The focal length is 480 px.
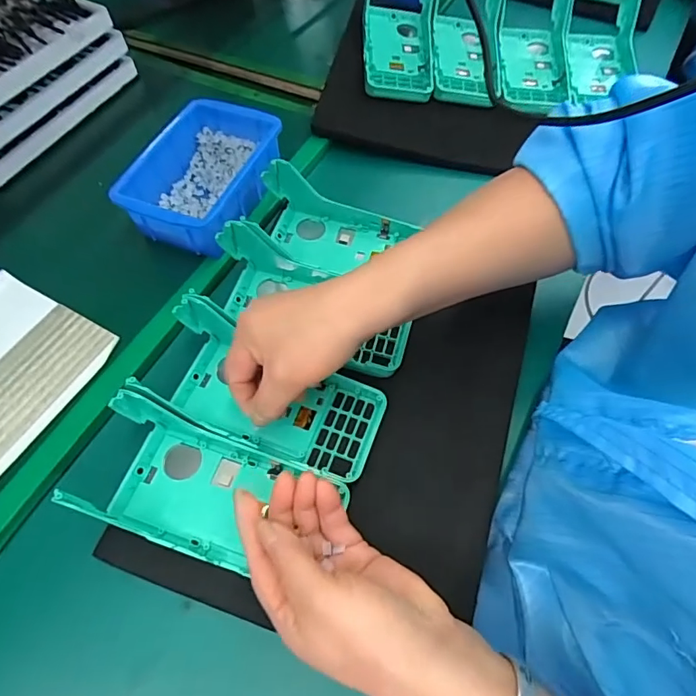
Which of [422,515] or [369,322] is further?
[422,515]

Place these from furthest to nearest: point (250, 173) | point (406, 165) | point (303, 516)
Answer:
point (406, 165), point (250, 173), point (303, 516)

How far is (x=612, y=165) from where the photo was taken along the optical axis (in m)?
0.278

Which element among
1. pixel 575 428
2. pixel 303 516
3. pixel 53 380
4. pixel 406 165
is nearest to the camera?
pixel 575 428

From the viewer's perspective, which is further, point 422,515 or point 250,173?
point 250,173

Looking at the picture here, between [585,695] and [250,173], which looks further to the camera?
[250,173]

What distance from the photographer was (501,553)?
0.374 m

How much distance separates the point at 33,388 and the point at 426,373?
0.309 m

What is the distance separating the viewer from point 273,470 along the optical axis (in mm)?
343

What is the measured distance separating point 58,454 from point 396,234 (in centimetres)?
32.7

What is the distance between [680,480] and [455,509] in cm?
20.9

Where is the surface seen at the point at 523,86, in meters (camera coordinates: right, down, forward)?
(0.200, -0.297, 0.550)

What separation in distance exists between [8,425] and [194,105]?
0.323 metres

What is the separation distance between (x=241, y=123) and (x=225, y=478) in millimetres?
330

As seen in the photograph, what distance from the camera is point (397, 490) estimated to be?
36.4 cm

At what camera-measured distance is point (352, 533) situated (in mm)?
289

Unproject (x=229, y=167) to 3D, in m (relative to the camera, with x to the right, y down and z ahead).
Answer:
(-0.115, -0.175, 0.469)

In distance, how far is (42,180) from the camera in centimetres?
51.1

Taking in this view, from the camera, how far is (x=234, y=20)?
68.7 cm

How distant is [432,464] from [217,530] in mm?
163

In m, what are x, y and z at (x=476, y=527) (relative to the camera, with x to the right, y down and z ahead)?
(0.093, 0.130, 0.351)

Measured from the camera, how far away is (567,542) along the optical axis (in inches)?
10.20

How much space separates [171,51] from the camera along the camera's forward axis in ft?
2.020
